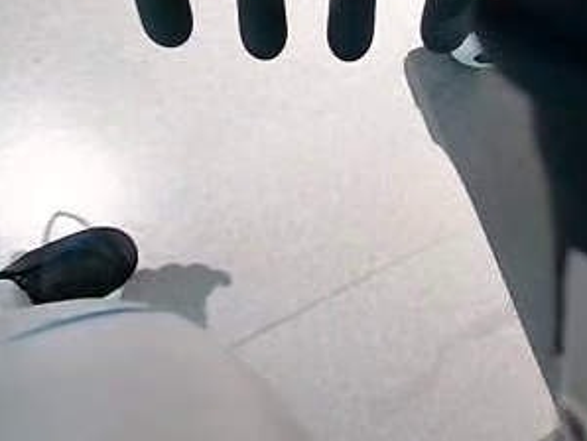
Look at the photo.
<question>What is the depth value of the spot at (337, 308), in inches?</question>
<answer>25.8 inches</answer>
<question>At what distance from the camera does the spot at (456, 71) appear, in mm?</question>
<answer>721 millimetres</answer>
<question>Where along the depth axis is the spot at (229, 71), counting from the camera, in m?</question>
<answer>0.654 metres</answer>
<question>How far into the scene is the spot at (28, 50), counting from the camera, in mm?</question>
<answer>610 millimetres</answer>
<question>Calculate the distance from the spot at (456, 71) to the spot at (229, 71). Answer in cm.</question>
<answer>26.6 centimetres</answer>
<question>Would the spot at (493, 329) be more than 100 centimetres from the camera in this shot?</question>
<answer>no</answer>
